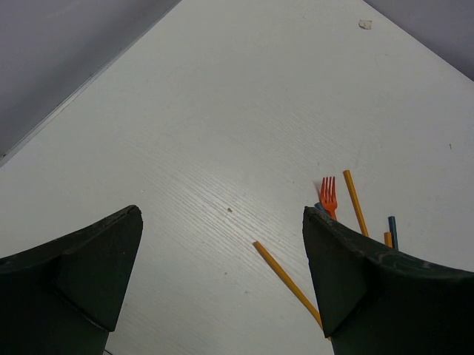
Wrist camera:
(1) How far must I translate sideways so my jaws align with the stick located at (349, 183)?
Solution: 0.180m right
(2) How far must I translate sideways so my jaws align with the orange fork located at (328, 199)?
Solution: 0.143m right
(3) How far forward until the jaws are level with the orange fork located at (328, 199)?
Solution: Around 0.161m
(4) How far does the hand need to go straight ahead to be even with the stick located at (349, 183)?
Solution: Around 0.188m
